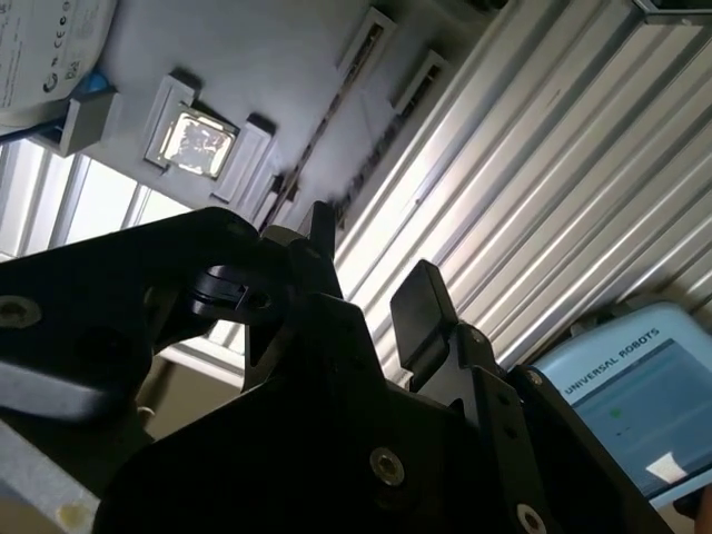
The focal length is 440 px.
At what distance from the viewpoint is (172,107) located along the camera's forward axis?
24.4 centimetres

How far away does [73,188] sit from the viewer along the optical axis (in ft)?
0.933

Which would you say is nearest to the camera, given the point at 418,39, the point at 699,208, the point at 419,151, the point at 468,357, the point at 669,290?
the point at 468,357

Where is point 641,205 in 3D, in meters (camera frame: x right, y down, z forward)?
(0.195, -0.042, 0.297)

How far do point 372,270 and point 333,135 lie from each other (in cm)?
10.3

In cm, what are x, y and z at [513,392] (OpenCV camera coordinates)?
(3.4, 2.7, 9.5)

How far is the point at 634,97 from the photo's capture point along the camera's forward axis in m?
0.261

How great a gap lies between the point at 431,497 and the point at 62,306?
6.4cm

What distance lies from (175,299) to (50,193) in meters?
0.264

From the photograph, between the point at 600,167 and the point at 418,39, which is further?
the point at 600,167

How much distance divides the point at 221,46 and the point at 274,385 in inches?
8.60

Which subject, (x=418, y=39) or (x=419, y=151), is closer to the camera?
(x=418, y=39)

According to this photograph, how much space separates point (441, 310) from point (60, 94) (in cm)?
21.7

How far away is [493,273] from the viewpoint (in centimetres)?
32.3

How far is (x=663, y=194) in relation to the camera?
29.3 cm

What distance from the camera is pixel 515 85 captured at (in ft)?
0.843

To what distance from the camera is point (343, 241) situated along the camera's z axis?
306 millimetres

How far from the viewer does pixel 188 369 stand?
1.256ft

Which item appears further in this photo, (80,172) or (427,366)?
(80,172)

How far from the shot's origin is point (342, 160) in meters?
0.269

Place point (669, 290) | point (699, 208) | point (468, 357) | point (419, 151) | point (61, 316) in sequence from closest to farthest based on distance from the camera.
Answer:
point (61, 316) → point (468, 357) → point (419, 151) → point (699, 208) → point (669, 290)

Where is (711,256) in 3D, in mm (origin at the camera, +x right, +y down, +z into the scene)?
(260, -7, 318)

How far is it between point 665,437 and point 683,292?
13.2 cm
